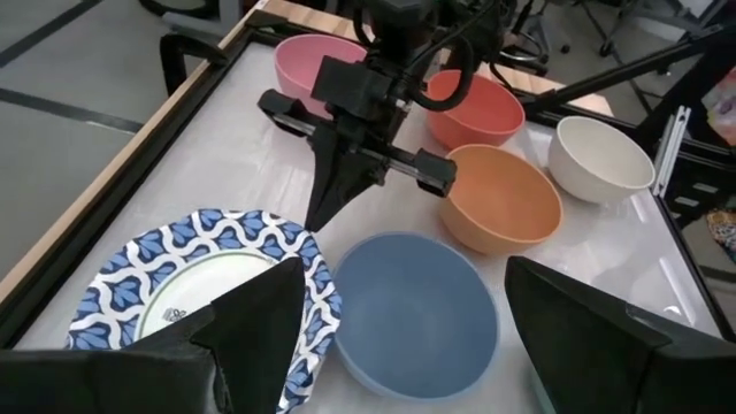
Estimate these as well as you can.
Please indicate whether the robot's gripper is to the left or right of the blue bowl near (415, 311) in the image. Left.
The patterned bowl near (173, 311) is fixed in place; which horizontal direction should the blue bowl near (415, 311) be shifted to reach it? Left.
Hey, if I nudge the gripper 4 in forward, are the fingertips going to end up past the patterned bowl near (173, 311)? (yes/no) No.
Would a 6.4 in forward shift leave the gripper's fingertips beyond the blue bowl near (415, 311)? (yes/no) No.
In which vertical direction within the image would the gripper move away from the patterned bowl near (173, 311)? Up.
